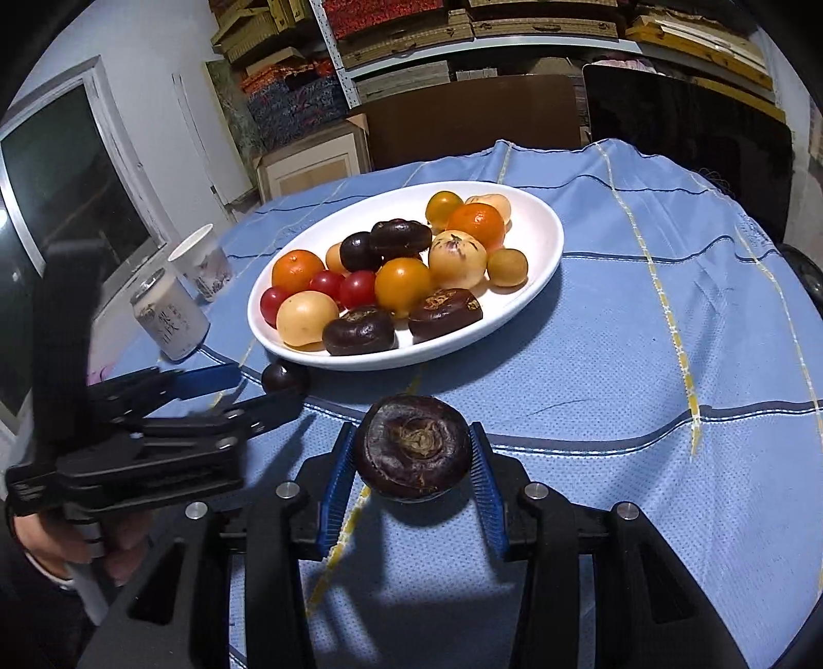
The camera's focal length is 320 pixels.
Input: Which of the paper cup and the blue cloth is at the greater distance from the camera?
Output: Of the paper cup and the blue cloth, the more remote from the camera is the paper cup.
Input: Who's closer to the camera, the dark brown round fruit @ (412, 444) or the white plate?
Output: Between the white plate and the dark brown round fruit @ (412, 444), the nearer to the camera turns out to be the dark brown round fruit.
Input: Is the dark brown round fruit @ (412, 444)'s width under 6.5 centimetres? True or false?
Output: true
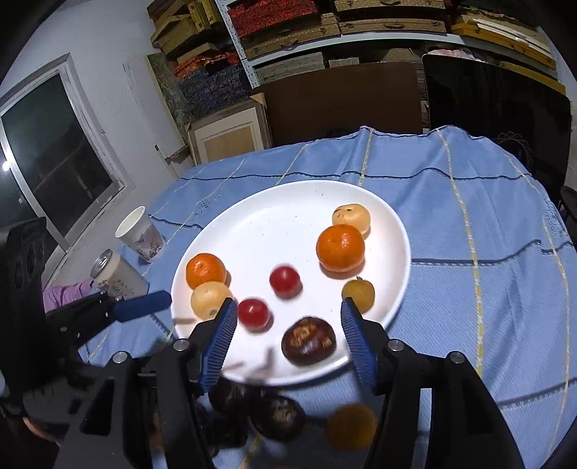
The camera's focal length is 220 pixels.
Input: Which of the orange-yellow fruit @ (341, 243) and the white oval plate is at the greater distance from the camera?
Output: Of the orange-yellow fruit @ (341, 243) and the white oval plate, the more remote from the camera is the white oval plate.
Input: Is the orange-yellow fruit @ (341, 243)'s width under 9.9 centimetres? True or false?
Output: true
